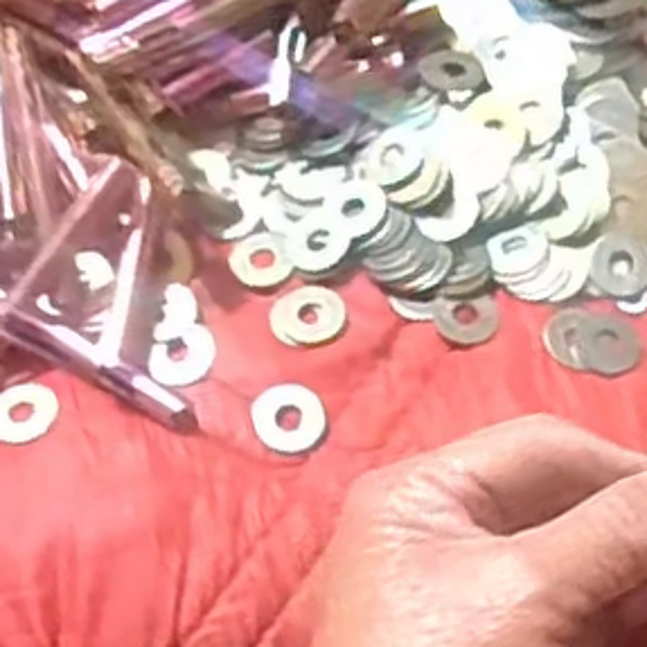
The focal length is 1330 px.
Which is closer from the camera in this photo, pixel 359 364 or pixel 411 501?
pixel 411 501

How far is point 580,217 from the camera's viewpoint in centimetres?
43.7

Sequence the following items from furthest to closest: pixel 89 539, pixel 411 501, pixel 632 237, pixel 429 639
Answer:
pixel 632 237
pixel 89 539
pixel 411 501
pixel 429 639

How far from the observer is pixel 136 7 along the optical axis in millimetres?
446

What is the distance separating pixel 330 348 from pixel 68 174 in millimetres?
100

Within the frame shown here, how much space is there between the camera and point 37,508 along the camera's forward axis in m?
0.390

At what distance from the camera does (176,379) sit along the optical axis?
0.414 meters

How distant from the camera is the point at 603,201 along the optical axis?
43.9cm

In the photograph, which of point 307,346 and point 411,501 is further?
point 307,346

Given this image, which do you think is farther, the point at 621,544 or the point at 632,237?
the point at 632,237

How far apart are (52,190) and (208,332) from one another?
0.066 metres

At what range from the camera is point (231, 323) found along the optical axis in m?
0.427

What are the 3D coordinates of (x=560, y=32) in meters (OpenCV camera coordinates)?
(0.081, -0.099, 0.459)

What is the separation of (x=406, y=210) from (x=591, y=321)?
0.070m

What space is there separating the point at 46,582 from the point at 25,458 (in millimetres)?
41

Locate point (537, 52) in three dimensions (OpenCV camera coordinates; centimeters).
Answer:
(7.3, -9.1, 45.6)

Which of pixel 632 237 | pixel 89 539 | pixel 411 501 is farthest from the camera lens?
pixel 632 237

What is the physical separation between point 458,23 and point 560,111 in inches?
2.02

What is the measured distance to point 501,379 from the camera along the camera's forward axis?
41.1cm

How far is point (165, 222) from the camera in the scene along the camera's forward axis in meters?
0.433

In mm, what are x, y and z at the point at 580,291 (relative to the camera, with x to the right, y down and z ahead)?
(83, -10, 428)

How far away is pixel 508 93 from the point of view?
449 mm

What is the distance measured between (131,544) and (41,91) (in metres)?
0.153
